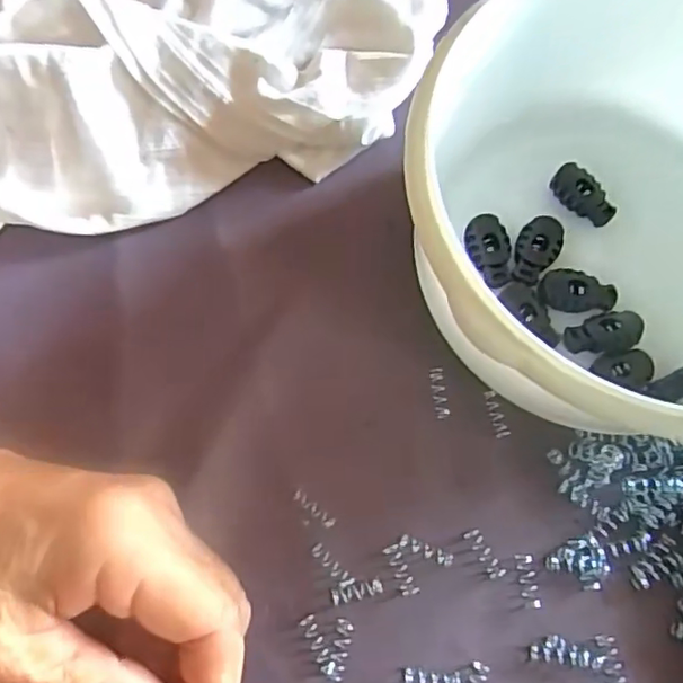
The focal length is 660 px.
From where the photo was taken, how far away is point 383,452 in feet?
0.808

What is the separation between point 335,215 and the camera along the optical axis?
0.272 m

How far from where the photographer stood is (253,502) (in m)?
0.239

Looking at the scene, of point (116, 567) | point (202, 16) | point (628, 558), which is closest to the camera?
point (116, 567)

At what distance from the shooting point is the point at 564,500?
0.242 metres

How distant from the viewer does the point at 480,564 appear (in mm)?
237

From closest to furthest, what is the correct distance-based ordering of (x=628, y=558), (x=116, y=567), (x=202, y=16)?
(x=116, y=567) → (x=628, y=558) → (x=202, y=16)

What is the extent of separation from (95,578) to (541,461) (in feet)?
0.516

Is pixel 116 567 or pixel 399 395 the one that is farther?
pixel 399 395

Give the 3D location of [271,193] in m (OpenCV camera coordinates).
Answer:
(-0.029, -0.062, 0.276)

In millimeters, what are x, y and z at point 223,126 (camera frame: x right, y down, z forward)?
(-46, -85, 261)

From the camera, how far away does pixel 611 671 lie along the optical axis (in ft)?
0.742

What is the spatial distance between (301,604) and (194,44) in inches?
8.34

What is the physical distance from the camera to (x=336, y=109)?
259 mm

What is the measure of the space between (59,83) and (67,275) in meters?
0.072

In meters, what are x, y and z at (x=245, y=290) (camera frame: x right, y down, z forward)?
(-0.038, -0.020, 0.260)

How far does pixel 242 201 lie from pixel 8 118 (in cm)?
9.5

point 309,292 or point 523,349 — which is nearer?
point 523,349

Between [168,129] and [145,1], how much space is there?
0.171 feet

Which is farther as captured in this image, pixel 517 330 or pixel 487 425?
pixel 487 425

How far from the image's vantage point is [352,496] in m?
0.242

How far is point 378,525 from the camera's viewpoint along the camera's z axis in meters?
0.239

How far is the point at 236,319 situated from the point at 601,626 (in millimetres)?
172
